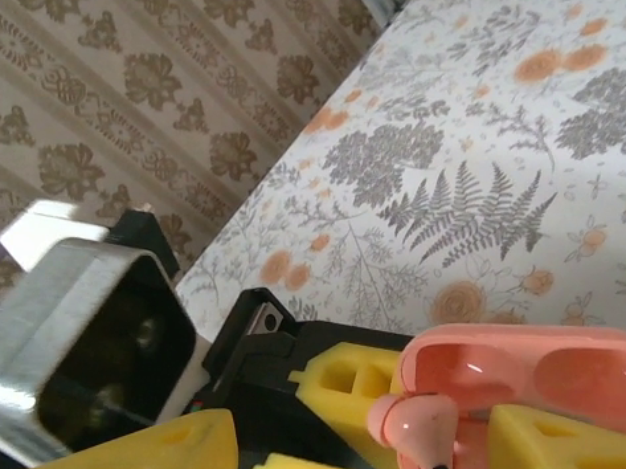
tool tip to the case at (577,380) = 5.3 cm.
